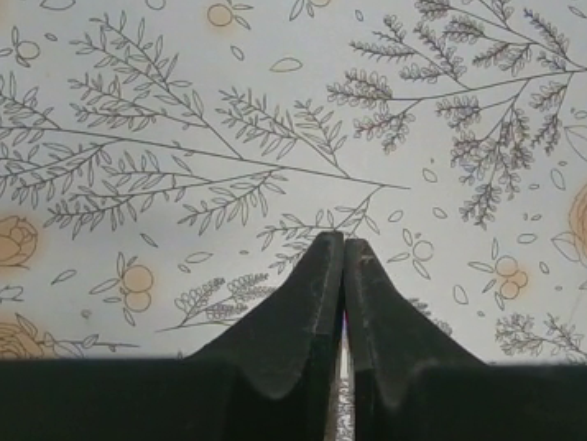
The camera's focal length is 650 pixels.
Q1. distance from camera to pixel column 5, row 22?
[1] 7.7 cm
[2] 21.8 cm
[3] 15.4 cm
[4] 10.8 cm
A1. 2

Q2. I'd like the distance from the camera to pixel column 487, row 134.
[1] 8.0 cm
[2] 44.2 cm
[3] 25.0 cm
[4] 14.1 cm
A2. 3

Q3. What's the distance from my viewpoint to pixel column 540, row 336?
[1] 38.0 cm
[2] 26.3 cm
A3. 2

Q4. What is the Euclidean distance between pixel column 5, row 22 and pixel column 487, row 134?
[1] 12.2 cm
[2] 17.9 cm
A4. 2

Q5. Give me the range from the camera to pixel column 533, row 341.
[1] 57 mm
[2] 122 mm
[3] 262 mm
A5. 3

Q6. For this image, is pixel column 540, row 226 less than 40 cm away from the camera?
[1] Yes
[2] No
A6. 1

